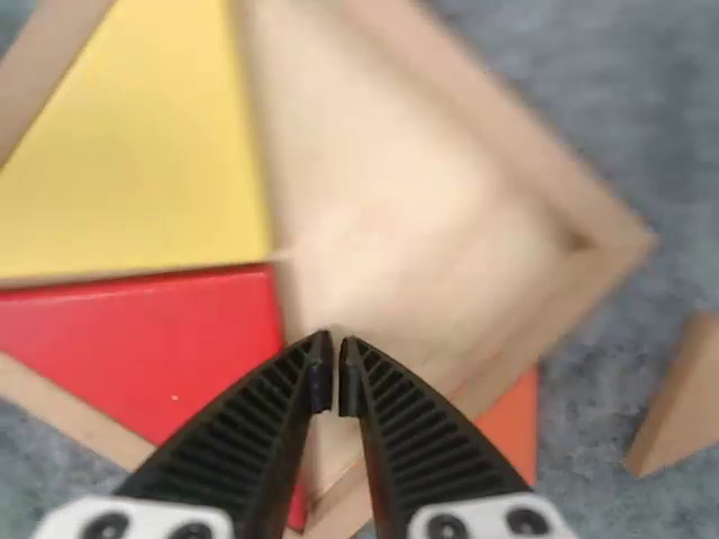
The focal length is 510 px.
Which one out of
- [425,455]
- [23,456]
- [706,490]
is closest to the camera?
[425,455]

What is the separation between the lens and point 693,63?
4.58 inches

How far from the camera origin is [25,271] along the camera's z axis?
11.0 cm

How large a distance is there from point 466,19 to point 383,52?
2.0cm

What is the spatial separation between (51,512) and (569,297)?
14.5cm

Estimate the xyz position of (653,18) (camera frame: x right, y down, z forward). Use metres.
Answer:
(0.066, -0.054, 0.113)

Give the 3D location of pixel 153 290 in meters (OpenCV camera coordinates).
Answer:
(-0.044, 0.006, 0.113)

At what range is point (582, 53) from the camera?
114 millimetres

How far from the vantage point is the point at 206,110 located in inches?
4.08

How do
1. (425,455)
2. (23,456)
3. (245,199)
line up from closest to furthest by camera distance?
(425,455) < (245,199) < (23,456)

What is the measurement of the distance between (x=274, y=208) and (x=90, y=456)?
81mm

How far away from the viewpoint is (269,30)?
0.344 feet

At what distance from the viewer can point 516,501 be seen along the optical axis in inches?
3.03

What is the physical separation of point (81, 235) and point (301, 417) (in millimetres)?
60

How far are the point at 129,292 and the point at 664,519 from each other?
16.6 centimetres

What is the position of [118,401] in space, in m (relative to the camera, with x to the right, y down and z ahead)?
(-0.055, 0.032, 0.120)

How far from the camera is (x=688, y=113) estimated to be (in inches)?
4.70

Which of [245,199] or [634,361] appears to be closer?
[245,199]

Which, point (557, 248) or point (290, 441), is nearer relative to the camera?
point (290, 441)

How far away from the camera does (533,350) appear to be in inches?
4.97

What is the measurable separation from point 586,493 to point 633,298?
6.1cm

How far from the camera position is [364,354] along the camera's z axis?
11.6 centimetres

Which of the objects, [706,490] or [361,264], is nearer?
[361,264]
